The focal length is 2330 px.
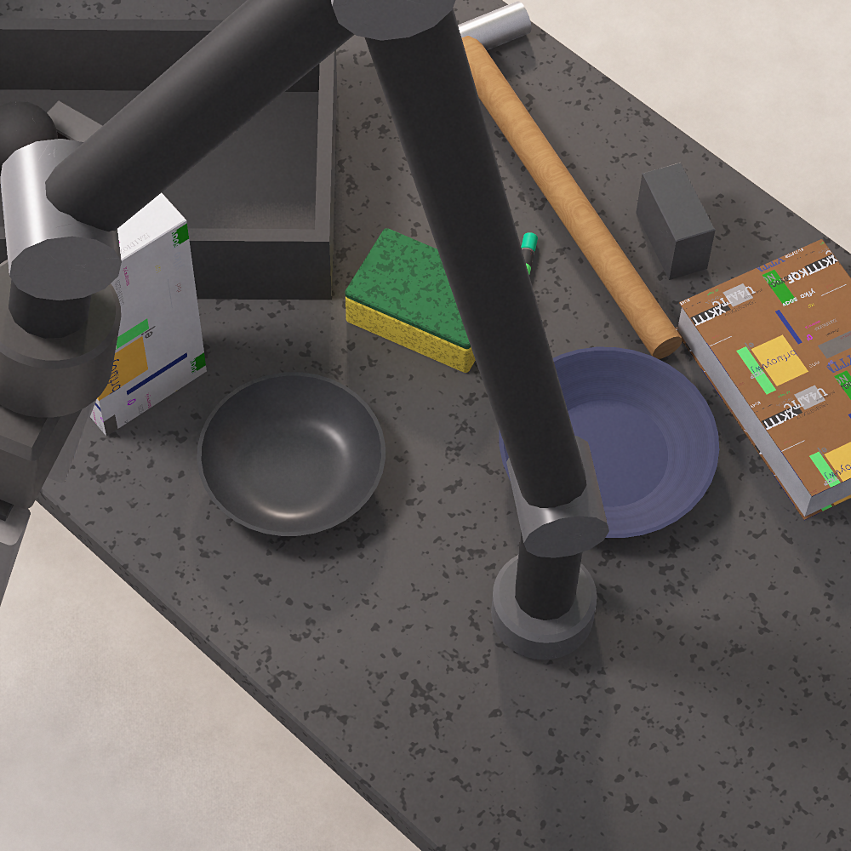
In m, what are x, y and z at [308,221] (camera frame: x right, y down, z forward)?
(-0.087, -0.152, 1.737)

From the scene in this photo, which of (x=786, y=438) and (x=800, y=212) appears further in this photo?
(x=800, y=212)

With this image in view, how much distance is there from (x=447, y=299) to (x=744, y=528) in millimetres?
266

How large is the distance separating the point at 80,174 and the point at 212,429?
557 mm

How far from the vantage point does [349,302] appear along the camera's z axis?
1.67 metres

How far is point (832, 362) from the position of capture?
164.2 centimetres

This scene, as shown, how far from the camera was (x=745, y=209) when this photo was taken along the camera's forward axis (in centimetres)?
175.1

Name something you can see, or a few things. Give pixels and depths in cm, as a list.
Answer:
- plate (638,435): 164.7 cm
- bowl (291,454): 163.6 cm

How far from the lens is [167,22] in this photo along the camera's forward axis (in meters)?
1.74

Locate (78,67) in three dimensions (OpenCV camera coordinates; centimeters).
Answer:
(-26.4, -27.2, 177.2)

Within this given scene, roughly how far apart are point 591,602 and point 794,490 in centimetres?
17.7

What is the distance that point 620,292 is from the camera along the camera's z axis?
1686 mm

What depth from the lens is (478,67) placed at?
1.78 metres

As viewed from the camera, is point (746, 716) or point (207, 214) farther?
point (207, 214)

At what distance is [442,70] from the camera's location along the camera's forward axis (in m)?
1.02

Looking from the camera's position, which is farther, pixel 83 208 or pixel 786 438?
pixel 786 438

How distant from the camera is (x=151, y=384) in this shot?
163.4 cm

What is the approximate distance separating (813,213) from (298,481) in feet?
3.61
